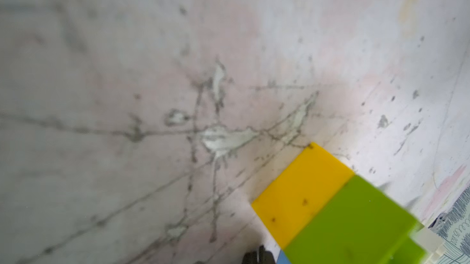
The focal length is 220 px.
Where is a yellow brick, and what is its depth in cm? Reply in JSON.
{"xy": [288, 205], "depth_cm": 7.1}
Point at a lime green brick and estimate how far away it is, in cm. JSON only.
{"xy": [361, 227], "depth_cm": 5.8}
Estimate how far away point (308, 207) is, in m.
0.07
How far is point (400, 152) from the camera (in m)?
0.14
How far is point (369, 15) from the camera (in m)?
0.07
